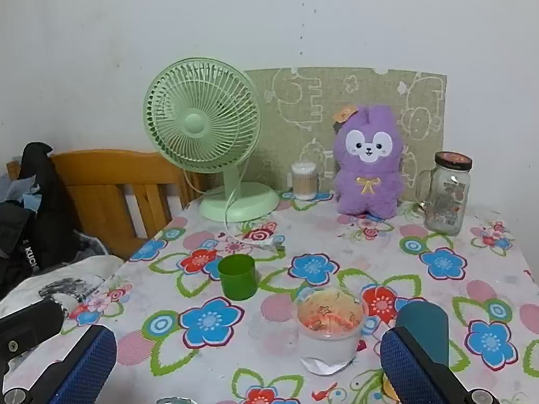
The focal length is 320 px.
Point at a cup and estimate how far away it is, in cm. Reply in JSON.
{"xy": [237, 270], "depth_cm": 45.1}
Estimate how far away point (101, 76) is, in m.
0.758
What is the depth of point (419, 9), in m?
0.436
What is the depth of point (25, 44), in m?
0.773
